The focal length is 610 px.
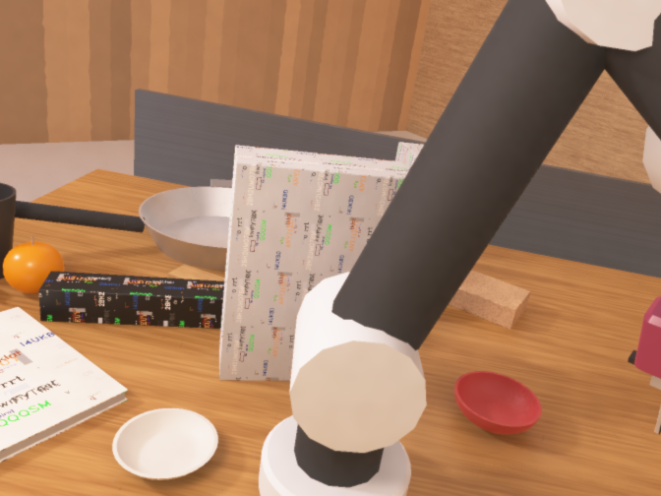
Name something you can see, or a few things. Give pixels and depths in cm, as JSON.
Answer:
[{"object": "bowl", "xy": [497, 403], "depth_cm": 63.8}, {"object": "box", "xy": [291, 245], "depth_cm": 56.9}]

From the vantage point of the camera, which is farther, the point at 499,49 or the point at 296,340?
the point at 296,340

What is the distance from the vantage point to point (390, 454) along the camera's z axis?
50.2 cm

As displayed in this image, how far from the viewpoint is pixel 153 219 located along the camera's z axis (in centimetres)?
91.4

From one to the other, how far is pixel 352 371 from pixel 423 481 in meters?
0.186

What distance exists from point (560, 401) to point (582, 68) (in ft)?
1.432

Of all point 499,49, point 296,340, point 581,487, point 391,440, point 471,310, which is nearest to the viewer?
point 499,49

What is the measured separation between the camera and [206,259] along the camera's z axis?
2.695 feet

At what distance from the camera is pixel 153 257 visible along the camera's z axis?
84.9cm

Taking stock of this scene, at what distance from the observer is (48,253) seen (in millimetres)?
707

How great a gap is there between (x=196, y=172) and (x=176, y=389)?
0.771 metres

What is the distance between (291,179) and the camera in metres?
0.542

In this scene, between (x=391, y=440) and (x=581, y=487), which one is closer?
(x=391, y=440)

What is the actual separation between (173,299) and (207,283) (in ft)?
0.160

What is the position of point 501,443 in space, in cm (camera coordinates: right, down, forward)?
(16.6, 19.0, 58.6)

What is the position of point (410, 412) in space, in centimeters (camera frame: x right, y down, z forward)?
(5.5, 11.3, 41.6)

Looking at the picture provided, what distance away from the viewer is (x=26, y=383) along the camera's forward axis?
561 millimetres

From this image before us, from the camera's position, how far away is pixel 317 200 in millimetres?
554
